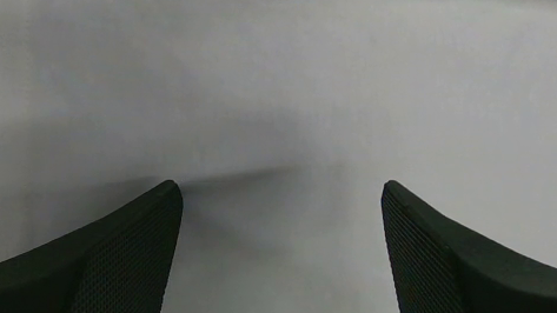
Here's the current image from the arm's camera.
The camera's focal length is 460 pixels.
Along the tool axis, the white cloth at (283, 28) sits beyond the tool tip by 1.9 in.
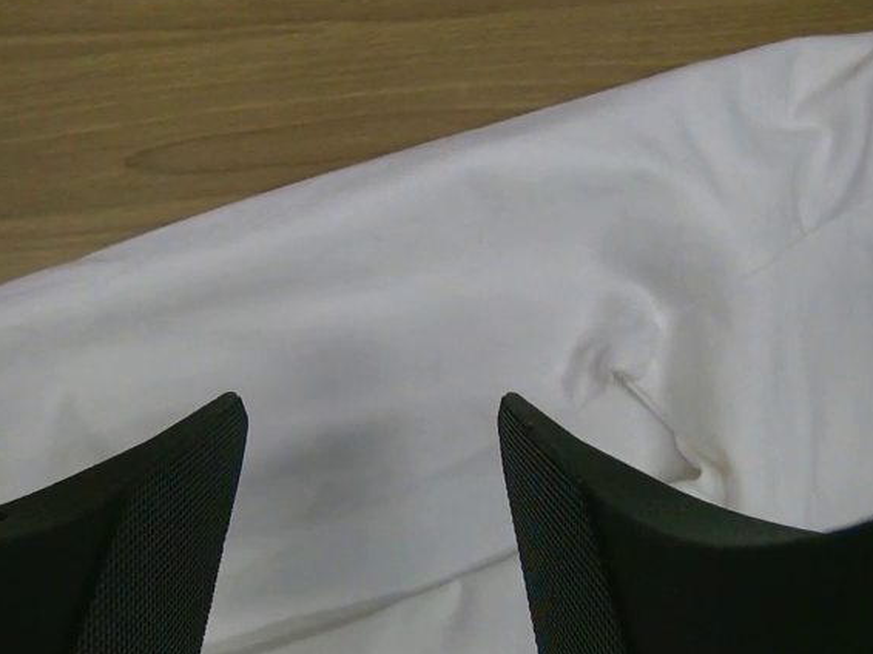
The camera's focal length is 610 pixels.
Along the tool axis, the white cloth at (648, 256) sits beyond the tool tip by 3.3 in.
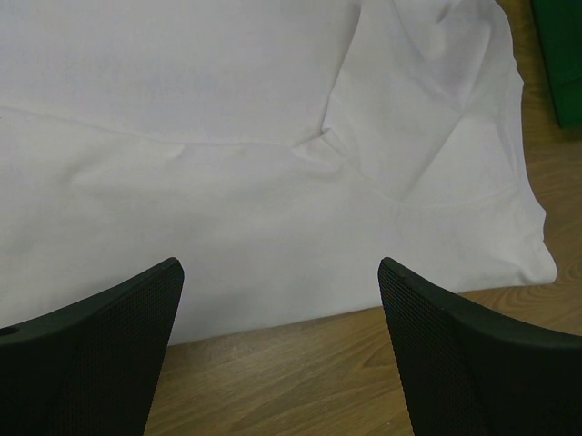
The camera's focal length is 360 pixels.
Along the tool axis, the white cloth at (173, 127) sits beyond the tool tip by 3.4 in.
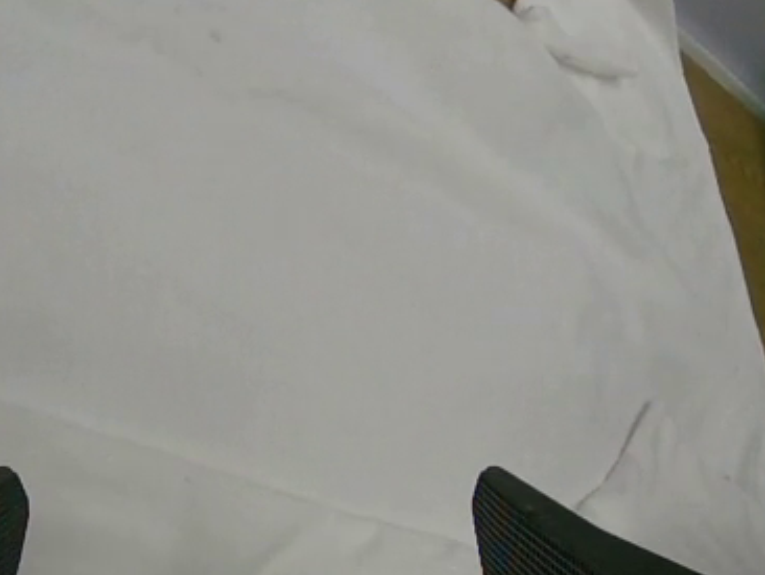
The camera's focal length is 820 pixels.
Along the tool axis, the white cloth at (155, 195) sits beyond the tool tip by 4.9 in.
